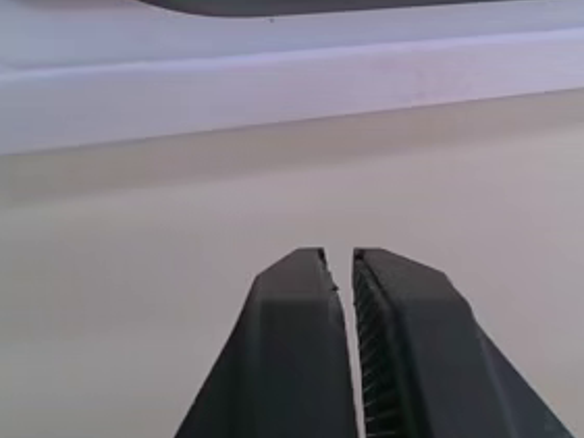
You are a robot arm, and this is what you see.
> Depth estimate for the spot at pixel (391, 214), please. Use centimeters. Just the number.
15.1
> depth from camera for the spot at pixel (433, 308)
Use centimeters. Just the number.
7.6
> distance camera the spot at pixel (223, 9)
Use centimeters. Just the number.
15.4
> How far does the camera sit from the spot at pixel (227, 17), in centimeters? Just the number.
15.3
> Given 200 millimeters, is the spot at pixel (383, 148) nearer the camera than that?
Yes
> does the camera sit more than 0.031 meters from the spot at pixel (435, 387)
Yes
